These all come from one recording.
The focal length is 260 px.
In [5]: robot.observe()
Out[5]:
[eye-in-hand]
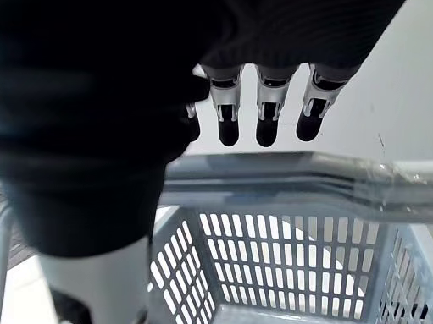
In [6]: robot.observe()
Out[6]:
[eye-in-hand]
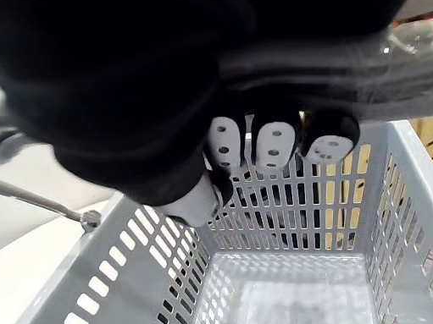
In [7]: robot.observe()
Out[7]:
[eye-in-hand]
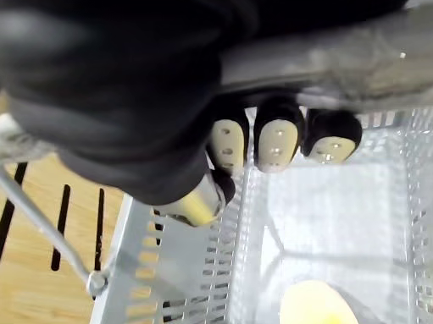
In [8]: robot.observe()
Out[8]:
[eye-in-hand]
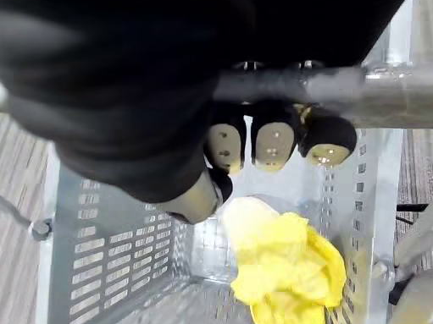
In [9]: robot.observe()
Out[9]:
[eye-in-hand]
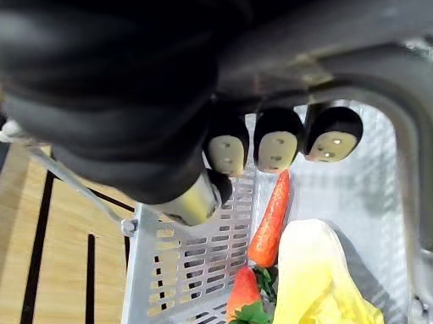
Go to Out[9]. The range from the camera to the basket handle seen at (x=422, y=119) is 6.4 centimeters.
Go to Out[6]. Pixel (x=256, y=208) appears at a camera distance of 30.7 centimeters.
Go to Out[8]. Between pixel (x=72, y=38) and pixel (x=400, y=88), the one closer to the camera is pixel (x=72, y=38).
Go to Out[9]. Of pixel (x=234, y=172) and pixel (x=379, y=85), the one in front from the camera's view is pixel (x=379, y=85).
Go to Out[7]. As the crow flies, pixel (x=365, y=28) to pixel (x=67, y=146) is 7.9 centimeters.
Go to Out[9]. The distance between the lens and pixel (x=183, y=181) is 7.7 centimeters.
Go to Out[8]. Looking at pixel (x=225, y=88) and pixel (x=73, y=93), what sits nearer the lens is pixel (x=73, y=93).
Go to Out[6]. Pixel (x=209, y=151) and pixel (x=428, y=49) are 6.8 centimeters apart.
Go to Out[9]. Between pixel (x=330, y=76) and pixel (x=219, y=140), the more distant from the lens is pixel (x=219, y=140).
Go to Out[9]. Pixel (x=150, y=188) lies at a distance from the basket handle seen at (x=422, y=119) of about 7.3 centimeters.
